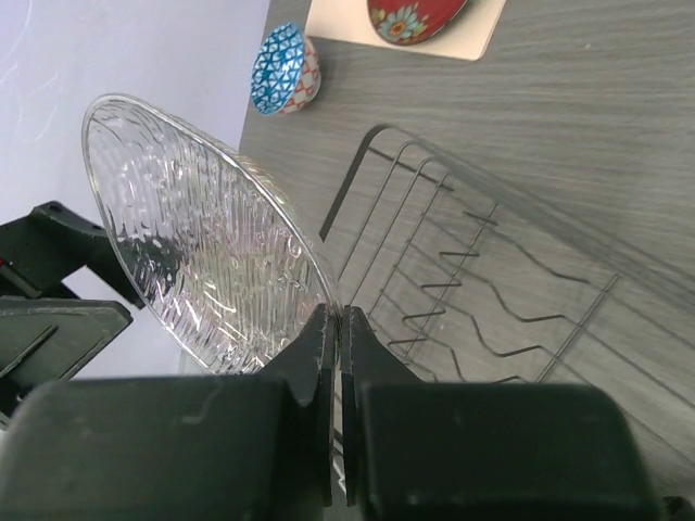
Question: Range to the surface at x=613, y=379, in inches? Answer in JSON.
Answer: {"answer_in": 12.0}

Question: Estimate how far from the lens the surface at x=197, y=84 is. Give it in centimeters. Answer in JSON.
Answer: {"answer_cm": 66.3}

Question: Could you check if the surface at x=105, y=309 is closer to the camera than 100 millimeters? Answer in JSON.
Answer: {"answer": false}

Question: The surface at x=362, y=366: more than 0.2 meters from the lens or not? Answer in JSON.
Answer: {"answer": false}

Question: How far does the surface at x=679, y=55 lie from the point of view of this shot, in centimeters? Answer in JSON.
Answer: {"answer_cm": 28.8}

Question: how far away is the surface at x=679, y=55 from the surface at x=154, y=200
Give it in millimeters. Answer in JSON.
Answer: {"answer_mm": 348}

